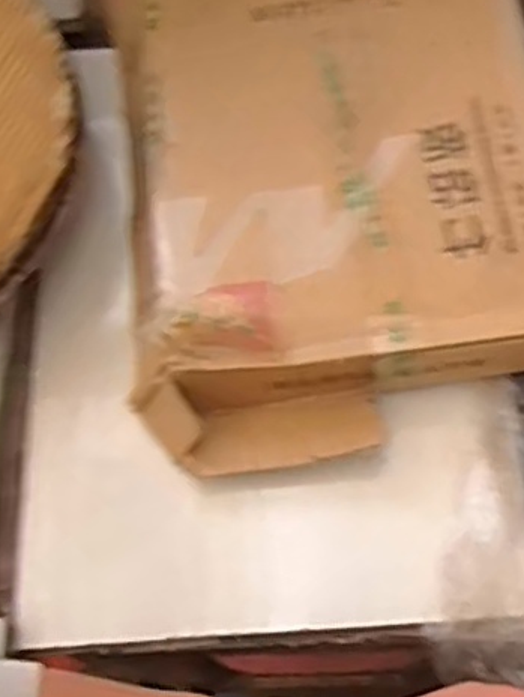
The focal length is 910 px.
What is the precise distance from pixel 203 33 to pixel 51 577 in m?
0.504

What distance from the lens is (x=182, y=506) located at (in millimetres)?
721

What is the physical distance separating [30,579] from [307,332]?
28.5 cm

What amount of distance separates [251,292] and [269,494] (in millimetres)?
163

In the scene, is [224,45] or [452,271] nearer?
[452,271]

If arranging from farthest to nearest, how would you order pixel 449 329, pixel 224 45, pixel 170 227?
pixel 224 45, pixel 170 227, pixel 449 329

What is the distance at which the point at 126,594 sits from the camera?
702 mm

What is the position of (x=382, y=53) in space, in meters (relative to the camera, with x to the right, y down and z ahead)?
(0.109, -0.263, 0.825)

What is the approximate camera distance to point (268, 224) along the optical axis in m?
0.755

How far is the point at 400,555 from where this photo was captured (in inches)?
28.33

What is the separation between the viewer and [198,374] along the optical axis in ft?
2.372

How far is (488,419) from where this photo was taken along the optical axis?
0.730m

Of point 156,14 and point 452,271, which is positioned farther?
point 156,14

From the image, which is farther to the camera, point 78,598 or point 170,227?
point 170,227

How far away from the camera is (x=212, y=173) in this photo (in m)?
0.795

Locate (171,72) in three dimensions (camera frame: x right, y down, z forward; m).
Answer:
(-0.079, -0.248, 0.855)

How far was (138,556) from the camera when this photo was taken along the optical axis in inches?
27.99

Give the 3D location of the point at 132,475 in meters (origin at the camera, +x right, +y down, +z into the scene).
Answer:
(-0.102, 0.103, 0.736)

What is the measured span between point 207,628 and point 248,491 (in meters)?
0.111

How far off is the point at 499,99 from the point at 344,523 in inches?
15.09

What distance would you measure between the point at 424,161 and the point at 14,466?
42.2 centimetres

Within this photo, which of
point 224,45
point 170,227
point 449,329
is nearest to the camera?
point 449,329

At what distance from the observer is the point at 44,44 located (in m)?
0.806
